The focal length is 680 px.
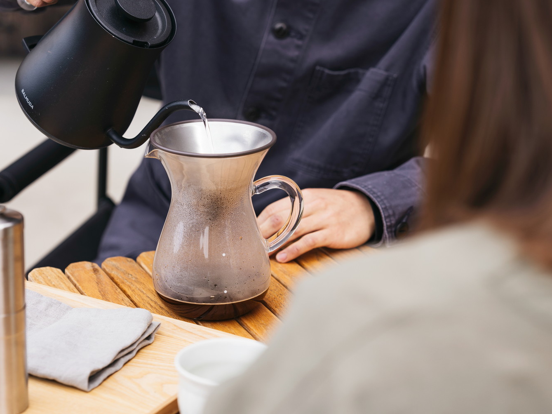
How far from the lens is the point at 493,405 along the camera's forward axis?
306mm

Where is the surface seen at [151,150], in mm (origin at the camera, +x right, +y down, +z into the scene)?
(-136, -62, 755)

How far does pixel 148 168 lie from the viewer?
1.36 m

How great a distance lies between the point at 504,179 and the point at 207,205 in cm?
45

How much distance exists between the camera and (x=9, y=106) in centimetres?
375

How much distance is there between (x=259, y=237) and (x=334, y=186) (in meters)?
0.47

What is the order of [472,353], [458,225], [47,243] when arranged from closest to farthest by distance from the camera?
[472,353]
[458,225]
[47,243]

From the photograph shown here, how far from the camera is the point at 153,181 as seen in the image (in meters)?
1.35

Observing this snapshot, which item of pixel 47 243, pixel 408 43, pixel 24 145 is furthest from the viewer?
pixel 24 145

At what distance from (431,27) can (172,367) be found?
0.85 meters

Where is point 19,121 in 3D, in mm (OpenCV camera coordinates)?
(-1324, -440, 3588)

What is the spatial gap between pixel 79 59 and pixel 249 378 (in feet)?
1.70

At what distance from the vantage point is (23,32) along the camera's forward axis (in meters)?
4.03

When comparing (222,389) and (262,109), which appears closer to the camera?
(222,389)

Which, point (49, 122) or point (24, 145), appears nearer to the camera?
point (49, 122)

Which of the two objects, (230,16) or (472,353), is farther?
(230,16)

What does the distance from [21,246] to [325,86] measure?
32.5 inches

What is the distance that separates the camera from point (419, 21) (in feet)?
4.08

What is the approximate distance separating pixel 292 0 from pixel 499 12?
898mm

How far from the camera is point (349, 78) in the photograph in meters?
1.27

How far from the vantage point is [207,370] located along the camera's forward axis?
0.59 meters

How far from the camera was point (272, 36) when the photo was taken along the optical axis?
1.22 metres

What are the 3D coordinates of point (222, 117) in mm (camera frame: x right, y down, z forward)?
(-103, -173, 1322)
